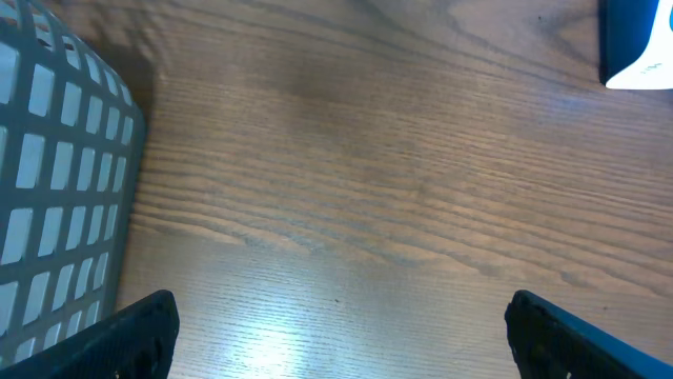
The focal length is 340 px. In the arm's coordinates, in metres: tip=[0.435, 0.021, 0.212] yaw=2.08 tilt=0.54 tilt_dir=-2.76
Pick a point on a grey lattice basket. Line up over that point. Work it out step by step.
Grey lattice basket: pixel (70, 119)
Where the gripper would land: (318, 246)
Offset right in the picture ≈ -0.142 m
Offset up in the picture ≈ 0.078 m
Picture right, in the arm's axes = (cos(yaw), sin(yaw)) = (cos(2.08), sin(2.08)) = (-0.487, 0.873)
Picture up, in the arm's axes = (-sin(yaw), cos(yaw)) = (-0.873, -0.487)
Move = offset right × picture right + offset up × picture up = -0.142 × (-0.487, 0.873) + 0.078 × (-0.873, -0.487) = (0.001, -0.162) m
New position = tip + move = (0.435, 0.021) + (0.001, -0.162) = (0.436, -0.141) m
Distance to move = √(0.001² + (-0.162)²) = 0.162 m
Lined up to begin with (within 0.02 m)? 0.162 ≥ 0.02, so no
